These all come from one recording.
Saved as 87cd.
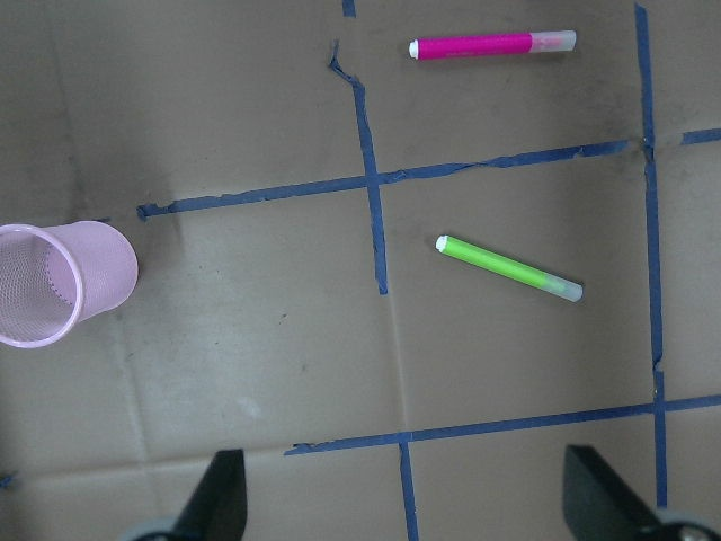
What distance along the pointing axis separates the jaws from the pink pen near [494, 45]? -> approx. 28.4 centimetres
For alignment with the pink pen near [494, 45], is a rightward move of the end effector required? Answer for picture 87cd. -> yes
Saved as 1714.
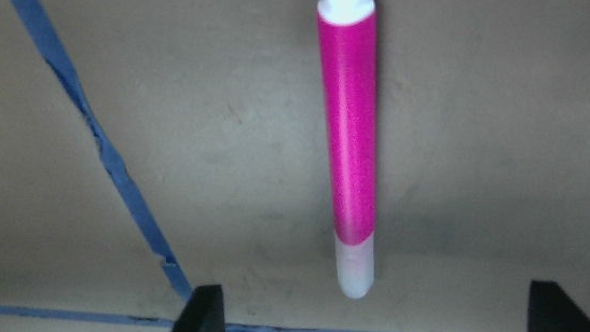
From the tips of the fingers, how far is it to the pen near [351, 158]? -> approx. 4.5 centimetres
